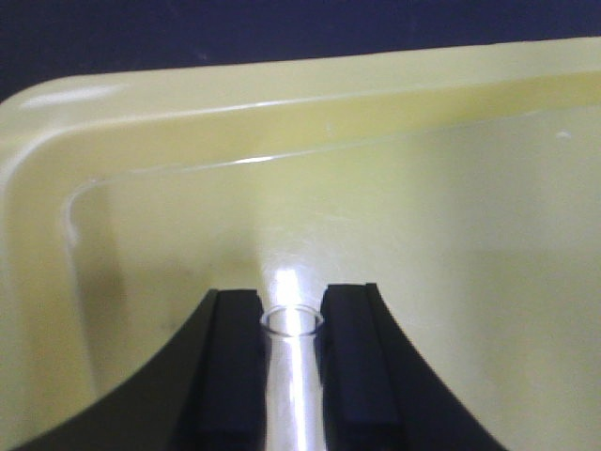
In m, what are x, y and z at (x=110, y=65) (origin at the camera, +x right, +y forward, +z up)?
(-0.062, 0.161, 0.049)

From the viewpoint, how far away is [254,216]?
0.17 meters

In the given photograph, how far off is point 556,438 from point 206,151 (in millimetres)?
204

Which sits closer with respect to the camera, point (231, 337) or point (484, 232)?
point (231, 337)

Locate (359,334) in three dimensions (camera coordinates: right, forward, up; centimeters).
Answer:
(1.4, 9.5, -2.7)

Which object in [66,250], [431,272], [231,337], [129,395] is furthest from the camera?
[431,272]

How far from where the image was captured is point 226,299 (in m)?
0.11

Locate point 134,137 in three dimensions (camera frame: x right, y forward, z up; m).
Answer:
(-0.046, 0.139, 0.020)

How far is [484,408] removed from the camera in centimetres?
20.2

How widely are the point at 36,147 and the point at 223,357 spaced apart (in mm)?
78

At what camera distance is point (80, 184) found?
0.15 metres

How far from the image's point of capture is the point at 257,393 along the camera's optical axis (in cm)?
8.2

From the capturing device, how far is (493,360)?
206 mm

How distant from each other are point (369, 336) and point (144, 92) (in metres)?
0.09

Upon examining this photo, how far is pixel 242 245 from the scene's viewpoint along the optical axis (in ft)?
0.56

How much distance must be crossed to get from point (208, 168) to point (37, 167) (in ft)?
0.19

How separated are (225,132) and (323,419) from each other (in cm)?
9.2

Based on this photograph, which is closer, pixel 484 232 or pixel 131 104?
pixel 131 104

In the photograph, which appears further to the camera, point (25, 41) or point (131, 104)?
point (25, 41)

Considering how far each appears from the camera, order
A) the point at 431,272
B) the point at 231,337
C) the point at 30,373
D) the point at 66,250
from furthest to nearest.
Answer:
the point at 431,272
the point at 66,250
the point at 30,373
the point at 231,337

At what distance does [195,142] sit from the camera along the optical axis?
15.2 cm

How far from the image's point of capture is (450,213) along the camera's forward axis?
0.20 metres

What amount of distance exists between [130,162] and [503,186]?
0.532ft
